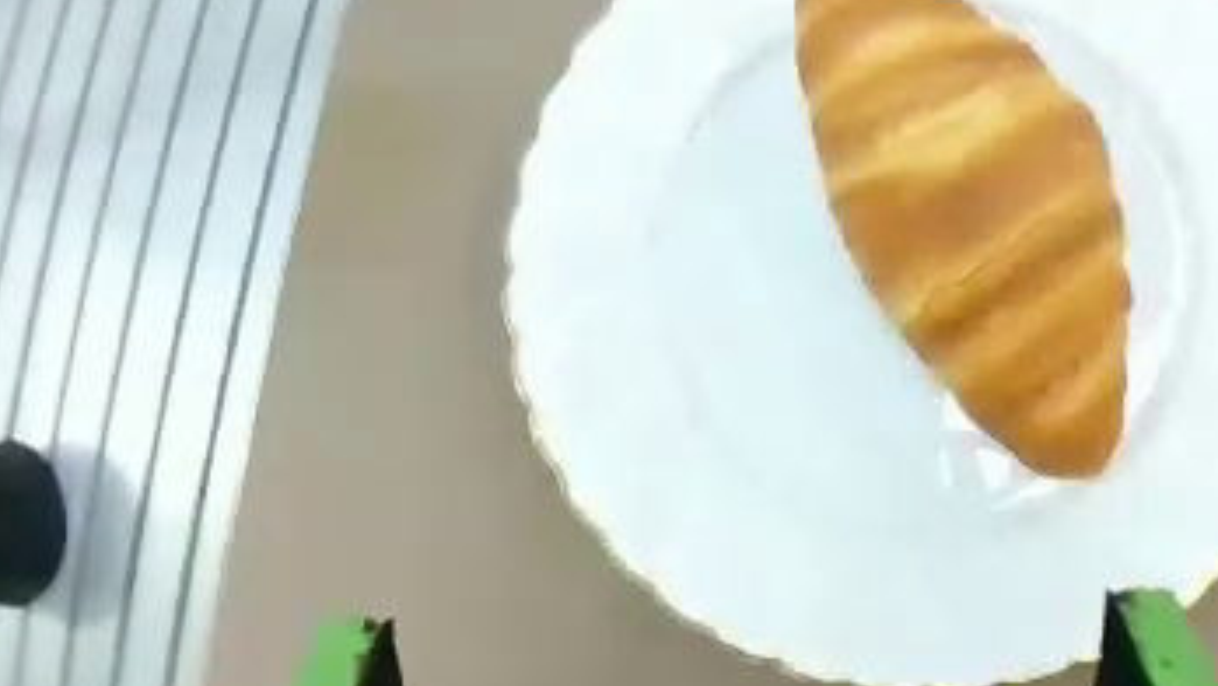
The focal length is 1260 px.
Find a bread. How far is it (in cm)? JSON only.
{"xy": [971, 211], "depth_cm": 28.5}
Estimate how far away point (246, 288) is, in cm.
54.3
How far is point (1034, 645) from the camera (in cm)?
29.9
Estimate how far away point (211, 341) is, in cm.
54.3
